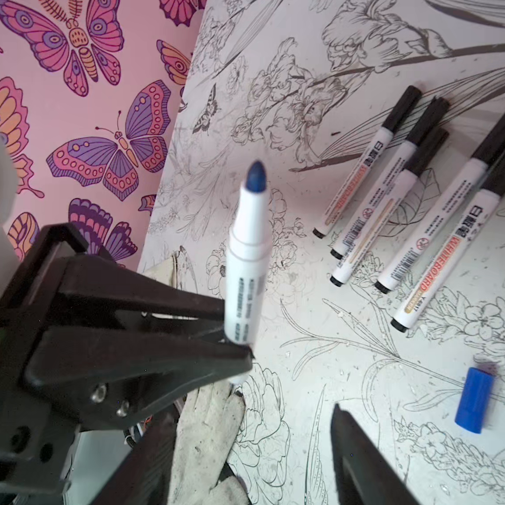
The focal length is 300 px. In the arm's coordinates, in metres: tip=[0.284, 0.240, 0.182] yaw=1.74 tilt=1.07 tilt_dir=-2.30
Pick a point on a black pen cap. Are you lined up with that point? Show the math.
Black pen cap: pixel (413, 93)
Where the gripper would land, going straight down: (444, 393)
Error right in the image ≈ 0.018 m (as if seen from straight overhead; perspective puts the point's pixel left of the landing spot)
Error up in the image ≈ 0.210 m
Image right, in the arm's axes = (cos(yaw), sin(yaw)) = (cos(1.74), sin(1.74)) = (-0.168, 0.986)
Image up, in the arm's axes = (-sin(yaw), cos(yaw)) = (-0.986, -0.168)
Move = error right * image right + error up * image up = 0.018 * (-0.168, 0.986) + 0.210 * (-0.986, -0.168) = (-0.210, -0.018) m
Goal = tip + move = (0.284, 0.240) + (-0.210, -0.018) = (0.074, 0.222) m
Length of the move = sqrt((-0.210)^2 + (-0.018)^2) = 0.211 m
Lined up (within 0.02 m)? 0.211 >= 0.02, so no
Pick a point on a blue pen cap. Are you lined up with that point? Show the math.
Blue pen cap: pixel (478, 381)
Where the gripper would land, going straight down: (444, 393)
Error right in the image ≈ 0.023 m
Error up in the image ≈ 0.009 m
Image right, in the arm's axes = (cos(yaw), sin(yaw)) = (cos(1.74), sin(1.74)) = (-0.168, 0.986)
Image up, in the arm's axes = (-sin(yaw), cos(yaw)) = (-0.986, -0.168)
Move = error right * image right + error up * image up = 0.023 * (-0.168, 0.986) + 0.009 * (-0.986, -0.168) = (-0.013, 0.021) m
Goal = tip + move = (0.284, 0.240) + (-0.013, 0.021) = (0.271, 0.261) m
Length of the move = sqrt((-0.013)^2 + 0.021^2) = 0.025 m
Lined up (within 0.02 m)? 0.025 >= 0.02, so no
